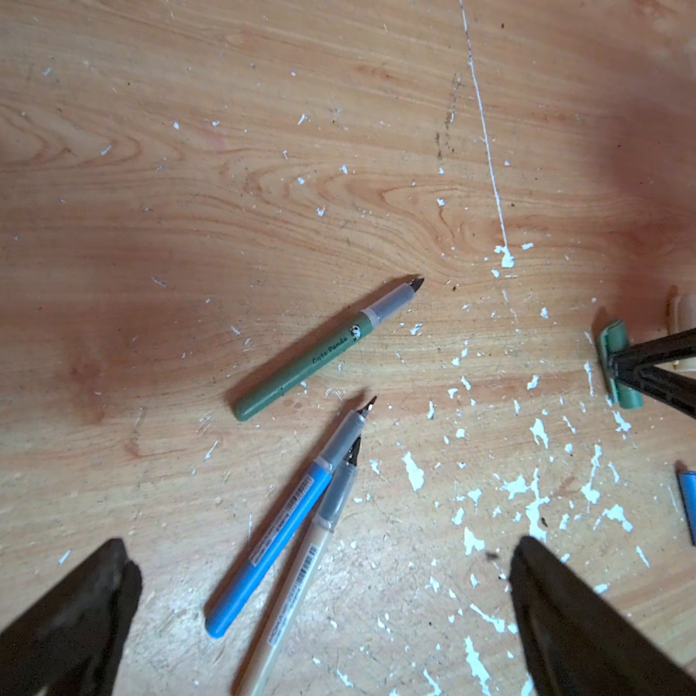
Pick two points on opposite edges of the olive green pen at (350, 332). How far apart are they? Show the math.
Actual size ≈ 12.3 cm
Edge pixels: (236, 416), (423, 279)
Apparent size = √((423 - 236)² + (416 - 279)²) = 232 px
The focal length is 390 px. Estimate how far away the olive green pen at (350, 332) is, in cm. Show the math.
Distance = focal length × actual size / apparent size = 390 × 12.3 / 232 = 20.7 cm
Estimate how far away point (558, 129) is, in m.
0.279
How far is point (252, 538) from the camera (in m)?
0.184
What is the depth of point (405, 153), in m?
0.231
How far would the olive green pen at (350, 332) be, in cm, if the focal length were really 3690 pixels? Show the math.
Distance = focal length × actual size / apparent size = 3690 × 12.3 / 232 = 195.6 cm
